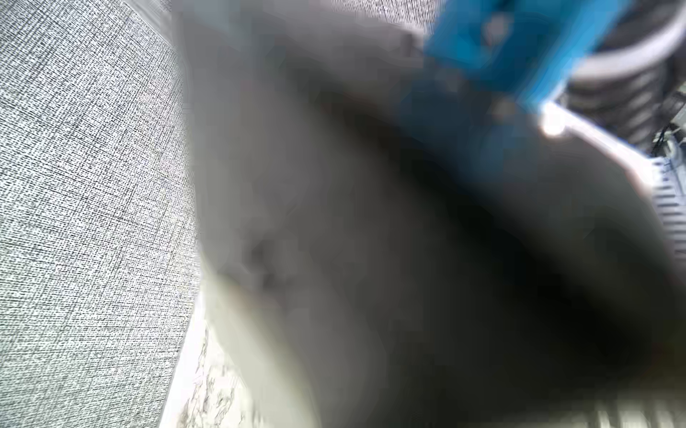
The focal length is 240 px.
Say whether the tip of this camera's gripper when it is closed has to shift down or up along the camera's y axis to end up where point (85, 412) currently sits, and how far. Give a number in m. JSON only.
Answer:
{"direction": "down", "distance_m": 0.272}

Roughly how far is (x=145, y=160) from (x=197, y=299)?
32.6 centimetres

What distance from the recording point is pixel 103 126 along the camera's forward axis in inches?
18.48

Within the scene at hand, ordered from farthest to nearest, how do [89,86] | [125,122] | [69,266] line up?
[125,122]
[89,86]
[69,266]

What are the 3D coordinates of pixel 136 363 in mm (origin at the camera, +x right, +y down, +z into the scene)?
(-452, 280, 497)

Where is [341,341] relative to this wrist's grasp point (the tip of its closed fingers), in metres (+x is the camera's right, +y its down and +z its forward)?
(-0.007, 0.022, 0.060)

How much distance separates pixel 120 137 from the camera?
0.494m

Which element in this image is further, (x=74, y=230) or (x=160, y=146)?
(x=160, y=146)

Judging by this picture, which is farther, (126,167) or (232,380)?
(126,167)

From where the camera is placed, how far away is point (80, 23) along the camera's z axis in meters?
0.447

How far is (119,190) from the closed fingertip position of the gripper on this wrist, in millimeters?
629

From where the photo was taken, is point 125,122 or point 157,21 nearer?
point 125,122

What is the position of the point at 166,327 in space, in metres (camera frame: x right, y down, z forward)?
(-0.428, 0.230, 0.546)

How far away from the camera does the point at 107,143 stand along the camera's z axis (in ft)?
1.555

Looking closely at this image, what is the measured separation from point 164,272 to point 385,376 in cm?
61.5

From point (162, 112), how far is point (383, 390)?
0.714 m

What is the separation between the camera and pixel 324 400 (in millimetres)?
177

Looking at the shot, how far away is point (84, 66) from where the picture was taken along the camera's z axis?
1.474 ft

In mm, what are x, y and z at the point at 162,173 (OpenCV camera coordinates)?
(-447, -103, 559)

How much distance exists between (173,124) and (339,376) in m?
0.681

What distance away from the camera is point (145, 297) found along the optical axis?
1.699 ft

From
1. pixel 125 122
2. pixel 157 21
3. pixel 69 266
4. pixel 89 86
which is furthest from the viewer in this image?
pixel 157 21

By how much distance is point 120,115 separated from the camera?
0.495 metres

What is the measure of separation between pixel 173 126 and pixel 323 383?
26.42 inches

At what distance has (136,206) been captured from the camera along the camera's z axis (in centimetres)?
51.2

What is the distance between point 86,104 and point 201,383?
551mm
